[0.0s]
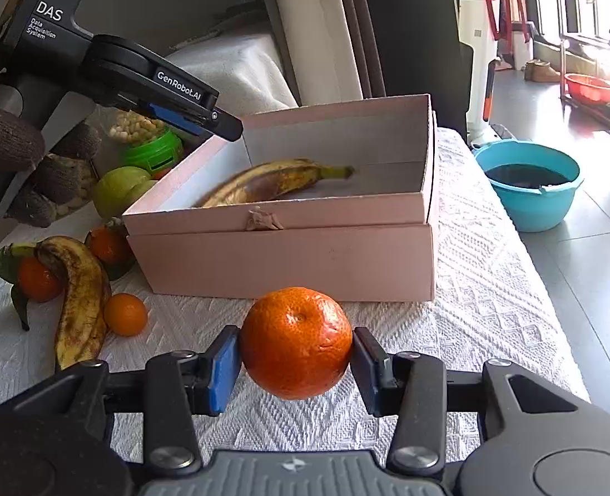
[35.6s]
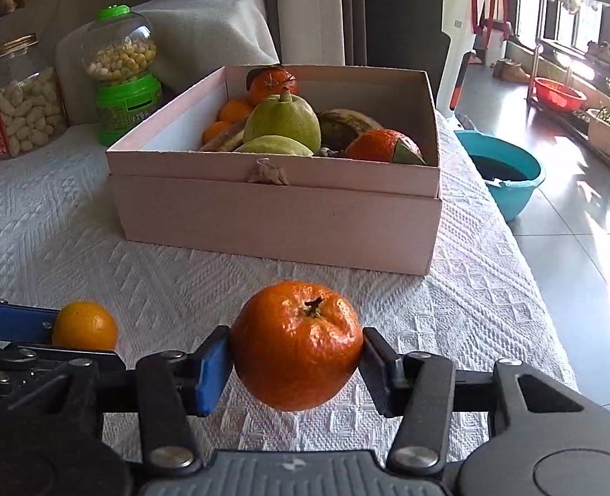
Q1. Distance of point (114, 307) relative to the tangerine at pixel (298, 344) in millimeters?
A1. 153 millimetres

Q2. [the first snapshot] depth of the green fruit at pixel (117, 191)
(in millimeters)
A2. 379 millimetres

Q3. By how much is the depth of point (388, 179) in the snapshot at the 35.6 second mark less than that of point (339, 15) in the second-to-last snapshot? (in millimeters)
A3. 337 millimetres

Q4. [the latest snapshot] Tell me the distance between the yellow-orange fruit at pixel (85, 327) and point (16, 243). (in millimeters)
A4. 168 millimetres

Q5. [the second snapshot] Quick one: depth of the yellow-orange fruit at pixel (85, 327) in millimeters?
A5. 167 millimetres

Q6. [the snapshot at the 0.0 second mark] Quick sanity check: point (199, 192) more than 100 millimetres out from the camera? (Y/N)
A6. Y

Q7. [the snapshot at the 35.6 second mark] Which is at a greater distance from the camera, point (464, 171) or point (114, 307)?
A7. point (464, 171)

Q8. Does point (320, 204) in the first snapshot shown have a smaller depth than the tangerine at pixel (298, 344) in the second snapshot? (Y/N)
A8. N

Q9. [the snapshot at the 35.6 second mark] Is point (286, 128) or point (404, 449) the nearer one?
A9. point (404, 449)

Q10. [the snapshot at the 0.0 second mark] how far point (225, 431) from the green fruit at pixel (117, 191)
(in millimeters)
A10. 283 millimetres

